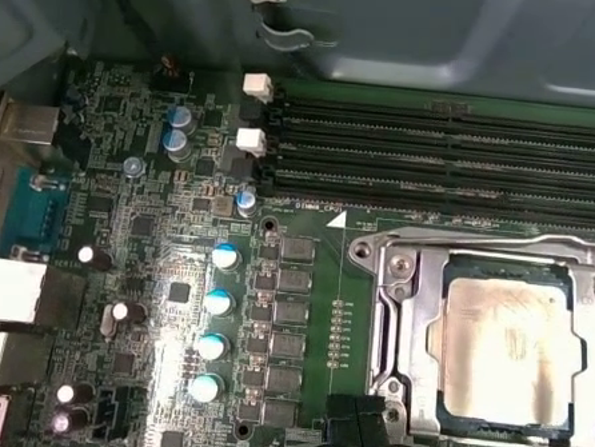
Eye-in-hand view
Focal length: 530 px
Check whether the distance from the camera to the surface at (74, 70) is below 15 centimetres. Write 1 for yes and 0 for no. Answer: 0
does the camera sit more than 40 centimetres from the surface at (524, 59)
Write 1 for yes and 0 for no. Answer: 0
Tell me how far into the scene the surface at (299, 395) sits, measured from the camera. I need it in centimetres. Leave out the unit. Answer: 16.7
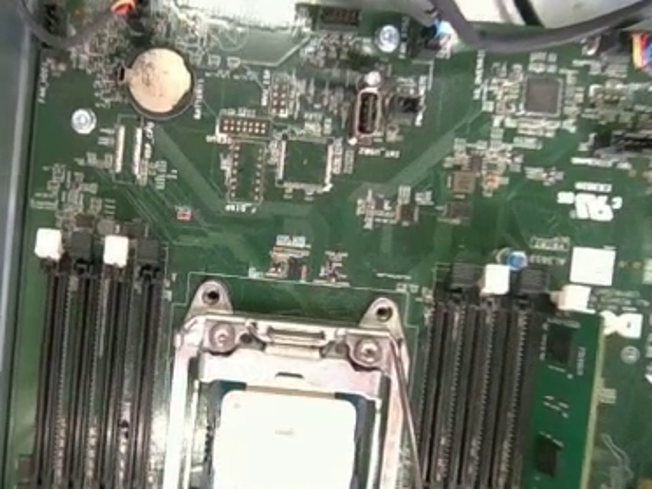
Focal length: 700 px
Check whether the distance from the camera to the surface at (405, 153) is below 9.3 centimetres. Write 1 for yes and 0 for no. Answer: 0
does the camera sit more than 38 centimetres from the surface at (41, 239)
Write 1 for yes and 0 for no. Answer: 0
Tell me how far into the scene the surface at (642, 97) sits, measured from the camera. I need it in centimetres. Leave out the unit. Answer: 23.8
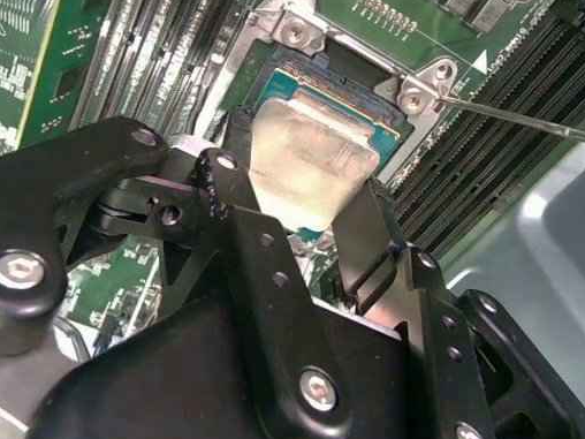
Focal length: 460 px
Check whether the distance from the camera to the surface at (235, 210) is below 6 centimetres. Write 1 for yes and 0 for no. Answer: 0
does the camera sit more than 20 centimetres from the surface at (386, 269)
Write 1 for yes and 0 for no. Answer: 0
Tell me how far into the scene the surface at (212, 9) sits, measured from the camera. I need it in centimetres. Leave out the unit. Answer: 13.7
